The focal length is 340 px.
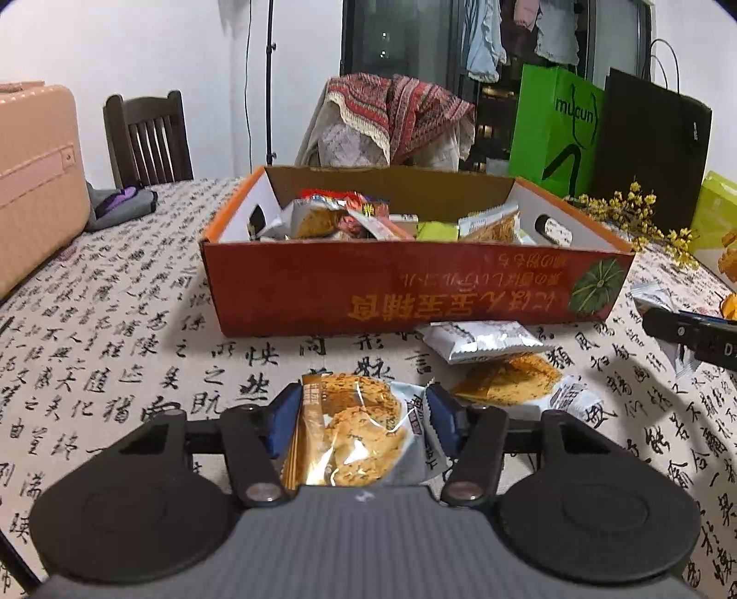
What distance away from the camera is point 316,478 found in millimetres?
110

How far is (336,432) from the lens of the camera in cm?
12.4

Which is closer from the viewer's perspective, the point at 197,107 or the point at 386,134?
the point at 386,134

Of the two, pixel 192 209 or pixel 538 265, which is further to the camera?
pixel 192 209

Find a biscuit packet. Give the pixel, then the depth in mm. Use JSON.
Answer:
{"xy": [354, 428], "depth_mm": 125}

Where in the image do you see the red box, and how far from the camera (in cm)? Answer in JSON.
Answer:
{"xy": [414, 285], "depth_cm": 21.3}

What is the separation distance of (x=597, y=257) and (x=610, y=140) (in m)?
0.519

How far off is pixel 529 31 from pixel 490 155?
140.3 cm

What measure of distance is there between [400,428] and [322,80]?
6.268 feet

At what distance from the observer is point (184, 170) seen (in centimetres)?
96.8

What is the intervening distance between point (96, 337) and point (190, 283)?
101 mm

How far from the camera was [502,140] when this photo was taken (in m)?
2.981

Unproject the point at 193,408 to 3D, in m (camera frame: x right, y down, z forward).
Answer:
(-0.097, 0.057, 0.172)

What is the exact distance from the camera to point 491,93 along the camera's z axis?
2.523m

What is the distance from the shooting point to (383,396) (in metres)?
0.138

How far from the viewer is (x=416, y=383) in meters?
0.200

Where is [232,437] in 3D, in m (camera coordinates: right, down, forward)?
(-0.034, 0.034, 0.080)

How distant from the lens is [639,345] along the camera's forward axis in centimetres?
23.3

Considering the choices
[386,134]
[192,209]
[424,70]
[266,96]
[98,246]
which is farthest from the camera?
[424,70]
